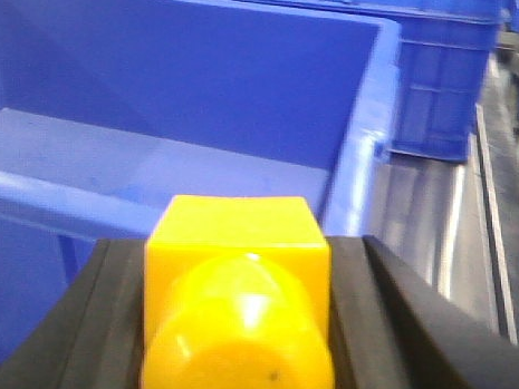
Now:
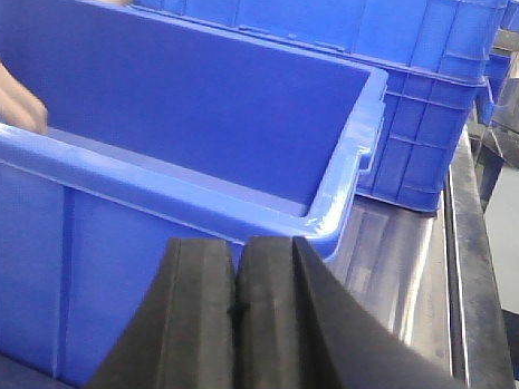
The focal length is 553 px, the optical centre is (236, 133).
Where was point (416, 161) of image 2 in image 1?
[440, 108]
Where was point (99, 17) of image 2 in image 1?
[87, 1]
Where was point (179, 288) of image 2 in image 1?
on the gripper
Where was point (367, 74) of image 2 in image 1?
[378, 28]
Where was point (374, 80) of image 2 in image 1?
[385, 36]
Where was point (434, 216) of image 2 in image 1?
[465, 164]
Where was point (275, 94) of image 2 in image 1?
[281, 60]
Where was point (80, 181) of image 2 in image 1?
[71, 224]
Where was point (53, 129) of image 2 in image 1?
[61, 122]
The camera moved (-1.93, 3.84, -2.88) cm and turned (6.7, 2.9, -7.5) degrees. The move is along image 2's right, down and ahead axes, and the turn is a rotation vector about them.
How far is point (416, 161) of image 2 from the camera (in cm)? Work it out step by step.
Match in image 1: (440, 108)
Lens distortion: small
Corrected for the turn = (440, 108) rotated by (-6.7, -2.9, 7.5) degrees = (407, 197)
Parallax in y = 197 − 161 = 36 px
Pixels from centre = 197 − 133 = 64 px
Depth = (focal length × move down − pixels from centre × move ahead) ÷ parallax = (553 × 3.84 − 64 × (-2.88)) ÷ 36 = (2123.52 − (-184.32)) ÷ 36 = 2307.84 ÷ 36 = 64.1 cm
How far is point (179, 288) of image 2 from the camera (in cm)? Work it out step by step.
Match in image 1: it moves with the camera, so can't triangulate
Depth ≈ 9.4 cm
